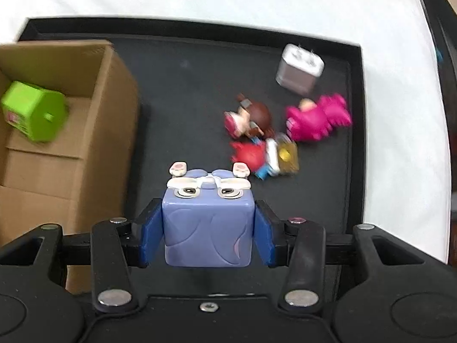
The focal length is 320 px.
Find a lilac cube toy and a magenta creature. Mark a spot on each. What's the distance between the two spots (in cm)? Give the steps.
Lilac cube toy: pixel (206, 224), depth: about 12.1 cm
Magenta creature: pixel (317, 117), depth: about 27.3 cm
Gap across the image: about 10.9 cm
Depth gap = 27.3 - 12.1 = 15.2 cm
Total distance = sqrt(gap across the image^2 + depth gap^2) = sqrt(10.9^2 + 15.2^2) = 18.7 cm
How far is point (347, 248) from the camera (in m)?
0.085
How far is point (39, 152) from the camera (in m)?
0.292
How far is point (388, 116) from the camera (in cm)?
30.1
